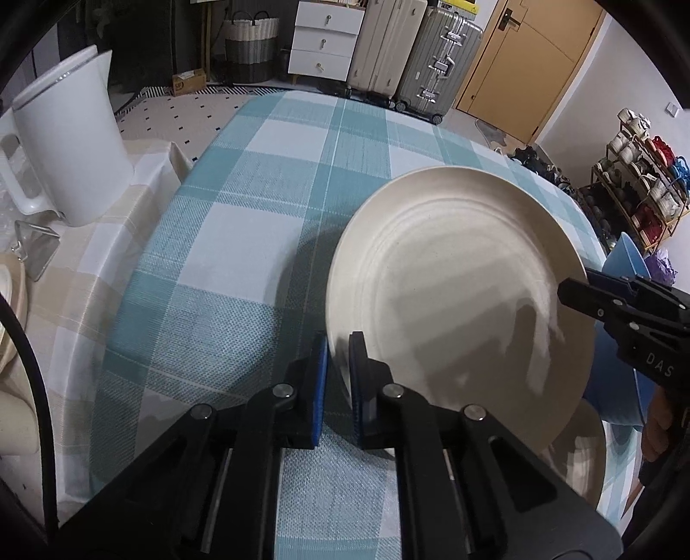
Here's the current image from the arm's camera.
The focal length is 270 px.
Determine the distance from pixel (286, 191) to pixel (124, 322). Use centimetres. 18.7 centimetres
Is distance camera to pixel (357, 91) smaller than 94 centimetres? No
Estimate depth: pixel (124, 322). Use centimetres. 14.8 centimetres
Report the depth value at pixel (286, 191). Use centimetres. 24.6 centimetres
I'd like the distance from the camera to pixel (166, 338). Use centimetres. 15.3 centimetres
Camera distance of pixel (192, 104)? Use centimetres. 126.5 centimetres
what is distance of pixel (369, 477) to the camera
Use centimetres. 13.2 centimetres
